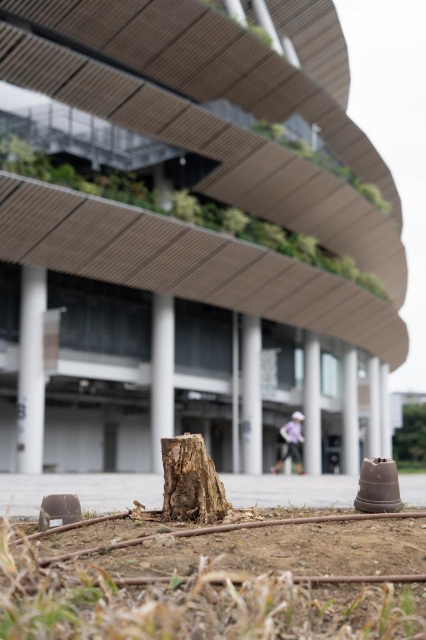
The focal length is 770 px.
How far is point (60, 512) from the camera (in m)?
5.781
